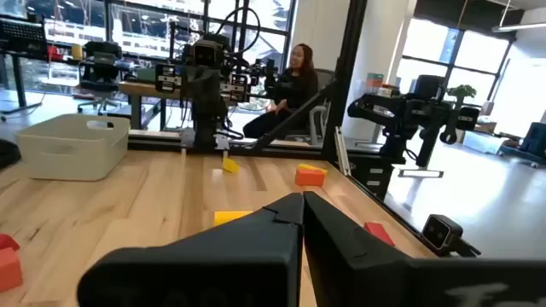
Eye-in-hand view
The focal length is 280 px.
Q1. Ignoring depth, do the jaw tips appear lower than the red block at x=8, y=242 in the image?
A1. no

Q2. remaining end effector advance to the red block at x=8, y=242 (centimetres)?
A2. about 16.2cm

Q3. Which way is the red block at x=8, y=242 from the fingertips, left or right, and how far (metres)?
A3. 0.315m to the left

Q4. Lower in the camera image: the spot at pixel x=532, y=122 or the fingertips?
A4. the fingertips

